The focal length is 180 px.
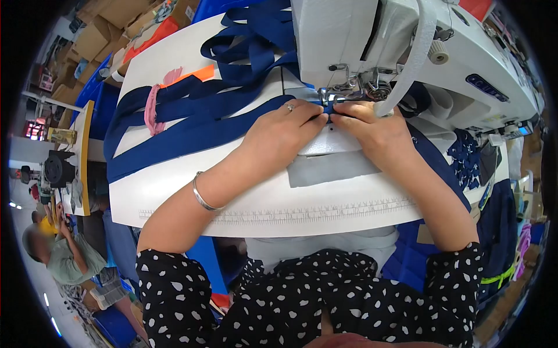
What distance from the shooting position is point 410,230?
22.78 inches

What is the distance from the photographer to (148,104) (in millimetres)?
246

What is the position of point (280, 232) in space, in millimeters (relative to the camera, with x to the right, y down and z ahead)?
(-3, 90, 266)

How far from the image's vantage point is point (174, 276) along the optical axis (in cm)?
18.3

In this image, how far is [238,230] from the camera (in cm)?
27.3

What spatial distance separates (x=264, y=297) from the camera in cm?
21.0

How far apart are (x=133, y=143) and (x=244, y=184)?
30.5 cm

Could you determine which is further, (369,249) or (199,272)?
(369,249)

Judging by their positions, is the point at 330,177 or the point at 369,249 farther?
the point at 369,249

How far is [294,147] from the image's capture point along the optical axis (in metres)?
0.209

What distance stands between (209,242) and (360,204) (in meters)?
0.496

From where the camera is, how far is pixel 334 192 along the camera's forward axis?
25.6 cm

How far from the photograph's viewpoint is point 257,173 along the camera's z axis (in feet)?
0.740

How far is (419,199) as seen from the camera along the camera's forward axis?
8.19 inches

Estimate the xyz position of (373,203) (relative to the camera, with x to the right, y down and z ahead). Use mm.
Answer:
(141, 46, 248)

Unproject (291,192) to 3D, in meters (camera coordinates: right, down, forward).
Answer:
(0.013, 0.026, 0.264)

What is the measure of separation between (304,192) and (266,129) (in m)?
0.110

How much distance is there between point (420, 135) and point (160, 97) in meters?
0.477

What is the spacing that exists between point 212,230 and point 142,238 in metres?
0.130

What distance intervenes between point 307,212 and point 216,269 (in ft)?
1.519
